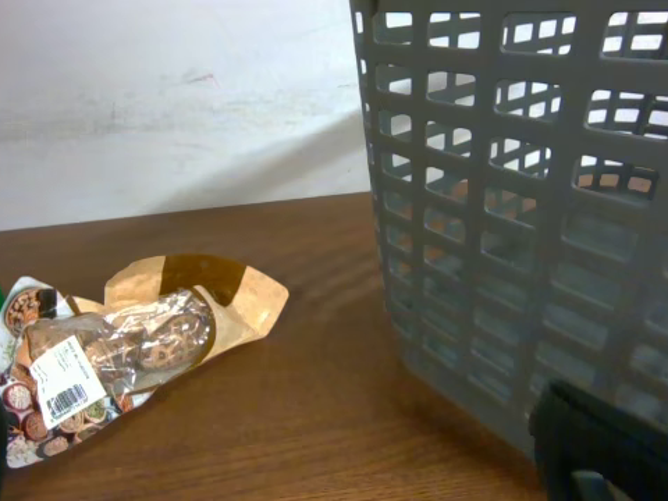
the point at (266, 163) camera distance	0.597 m.
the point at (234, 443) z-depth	0.289 m.
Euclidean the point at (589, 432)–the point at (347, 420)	0.241 m.
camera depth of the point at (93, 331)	0.316 m.
